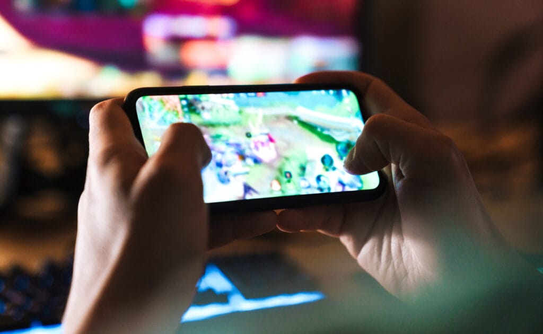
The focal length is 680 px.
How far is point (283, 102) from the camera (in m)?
0.40
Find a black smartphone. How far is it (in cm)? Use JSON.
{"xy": [264, 140], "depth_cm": 38.5}
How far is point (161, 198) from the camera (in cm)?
26.9
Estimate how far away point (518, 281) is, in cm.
34.8
